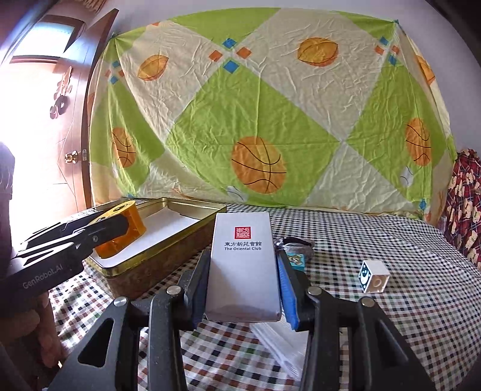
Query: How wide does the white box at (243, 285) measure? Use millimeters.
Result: 39 millimeters
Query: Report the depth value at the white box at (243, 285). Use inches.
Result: 3.8 inches
